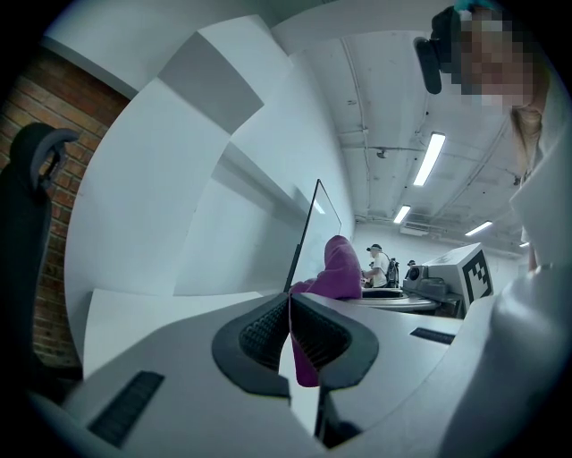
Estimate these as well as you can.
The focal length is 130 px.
Looking from the camera, how much further away is the surface at (335,169) than the surface at (214,181)?
A. 96 in B. 27 in C. 14 in D. 51 in
Answer:
D
